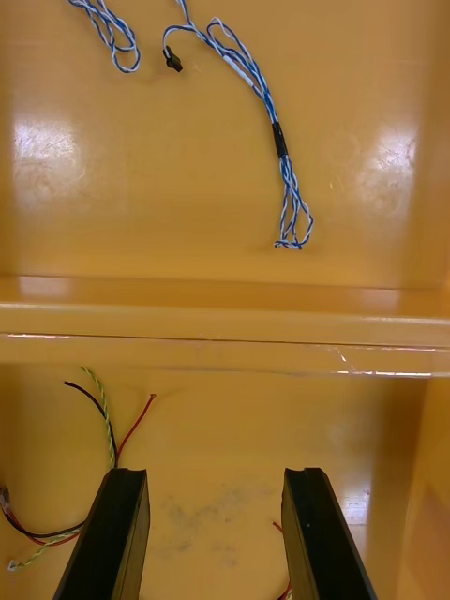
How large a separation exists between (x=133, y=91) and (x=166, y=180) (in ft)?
0.176

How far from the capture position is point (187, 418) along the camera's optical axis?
0.251 metres

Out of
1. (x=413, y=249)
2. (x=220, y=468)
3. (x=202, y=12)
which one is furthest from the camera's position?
(x=220, y=468)

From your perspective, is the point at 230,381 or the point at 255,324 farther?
the point at 230,381

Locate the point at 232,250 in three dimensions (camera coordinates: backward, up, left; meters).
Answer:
(-0.232, 0.031, -0.009)

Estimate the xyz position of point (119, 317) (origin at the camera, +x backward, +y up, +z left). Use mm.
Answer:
(-174, -8, 46)

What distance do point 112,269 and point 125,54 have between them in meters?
0.124

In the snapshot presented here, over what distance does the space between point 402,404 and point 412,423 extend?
0.017 meters

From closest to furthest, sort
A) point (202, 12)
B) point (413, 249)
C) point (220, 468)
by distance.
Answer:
point (202, 12) → point (413, 249) → point (220, 468)

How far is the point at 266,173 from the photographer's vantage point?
224mm

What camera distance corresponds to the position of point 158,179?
22.4 centimetres

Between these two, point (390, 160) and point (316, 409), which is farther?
point (316, 409)

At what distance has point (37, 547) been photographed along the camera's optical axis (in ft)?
0.870

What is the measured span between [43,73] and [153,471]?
0.261 meters

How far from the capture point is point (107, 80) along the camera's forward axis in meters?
0.213

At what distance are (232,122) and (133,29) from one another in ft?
0.247

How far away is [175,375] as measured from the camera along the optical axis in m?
0.246

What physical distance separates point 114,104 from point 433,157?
195 millimetres

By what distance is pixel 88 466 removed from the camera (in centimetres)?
25.6

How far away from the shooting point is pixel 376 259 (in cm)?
23.5

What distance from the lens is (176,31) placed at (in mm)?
208

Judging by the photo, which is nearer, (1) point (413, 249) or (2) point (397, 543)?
(1) point (413, 249)

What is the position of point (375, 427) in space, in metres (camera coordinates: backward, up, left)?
(-0.256, -0.089, -0.110)
